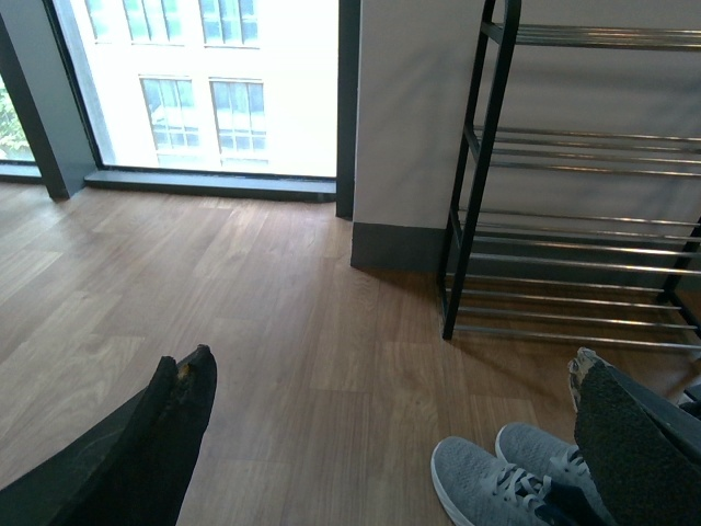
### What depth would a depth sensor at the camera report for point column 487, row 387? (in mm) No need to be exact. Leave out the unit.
716

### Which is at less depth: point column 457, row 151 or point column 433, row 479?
point column 433, row 479

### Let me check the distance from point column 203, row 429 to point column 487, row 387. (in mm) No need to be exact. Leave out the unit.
693

